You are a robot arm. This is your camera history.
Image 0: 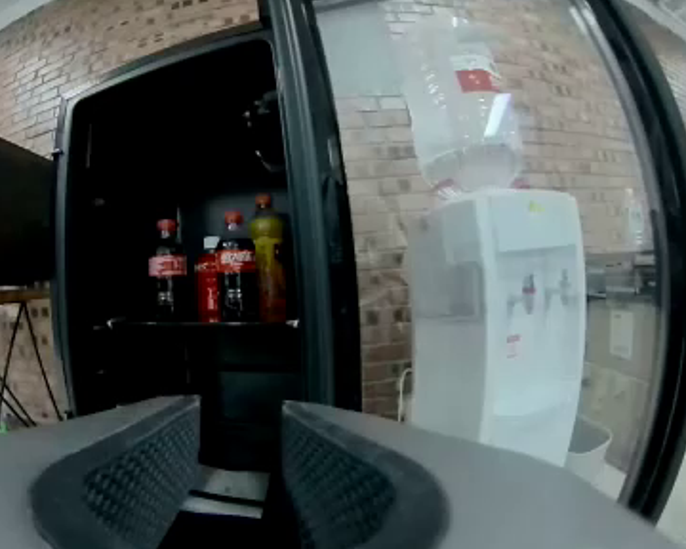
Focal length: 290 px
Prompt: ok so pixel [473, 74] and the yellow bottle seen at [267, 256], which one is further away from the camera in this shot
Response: The yellow bottle seen at [267, 256]

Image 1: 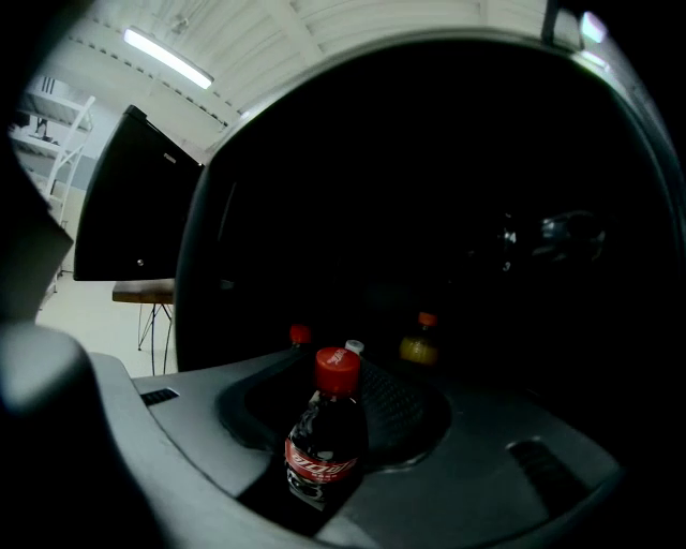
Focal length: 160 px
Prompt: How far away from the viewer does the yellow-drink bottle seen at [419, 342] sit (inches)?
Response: 8.9 inches

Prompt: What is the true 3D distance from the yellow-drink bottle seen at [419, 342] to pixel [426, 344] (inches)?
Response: 0.4 inches

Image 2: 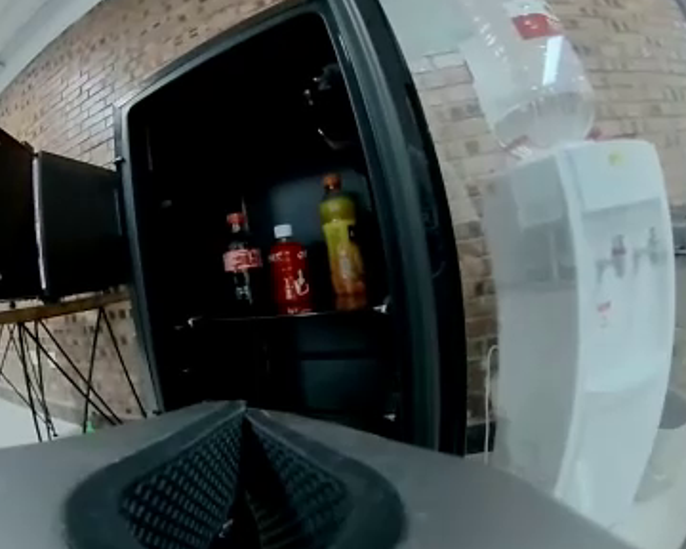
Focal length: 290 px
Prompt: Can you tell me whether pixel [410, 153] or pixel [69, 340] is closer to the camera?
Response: Pixel [410, 153]

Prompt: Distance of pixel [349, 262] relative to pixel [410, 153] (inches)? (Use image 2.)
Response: 12.4 inches

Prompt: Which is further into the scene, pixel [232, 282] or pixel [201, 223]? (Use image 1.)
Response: Pixel [232, 282]

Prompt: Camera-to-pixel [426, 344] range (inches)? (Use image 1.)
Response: 8.6 inches

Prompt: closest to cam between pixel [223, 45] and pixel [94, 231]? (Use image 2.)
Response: Pixel [223, 45]

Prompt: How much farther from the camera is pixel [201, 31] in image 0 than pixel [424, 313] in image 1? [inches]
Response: 25.4 inches

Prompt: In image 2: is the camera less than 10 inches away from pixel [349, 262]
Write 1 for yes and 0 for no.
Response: 0

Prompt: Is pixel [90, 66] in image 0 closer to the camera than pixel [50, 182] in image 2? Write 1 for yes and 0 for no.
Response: 0

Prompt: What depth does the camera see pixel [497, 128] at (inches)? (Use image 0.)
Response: 10.0 inches

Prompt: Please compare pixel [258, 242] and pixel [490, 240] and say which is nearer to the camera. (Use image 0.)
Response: Pixel [490, 240]

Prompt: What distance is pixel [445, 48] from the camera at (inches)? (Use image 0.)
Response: 9.8 inches

